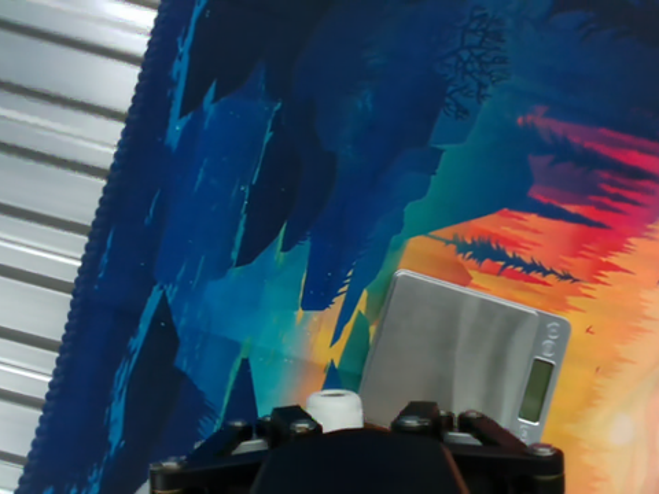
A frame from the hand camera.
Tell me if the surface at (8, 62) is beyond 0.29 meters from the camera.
yes

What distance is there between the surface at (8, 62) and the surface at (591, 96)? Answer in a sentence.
That's roughly 0.370 meters.

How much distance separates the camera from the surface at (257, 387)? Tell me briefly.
0.391 meters, roughly.

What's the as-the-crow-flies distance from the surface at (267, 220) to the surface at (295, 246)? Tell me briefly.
roughly 0.025 meters

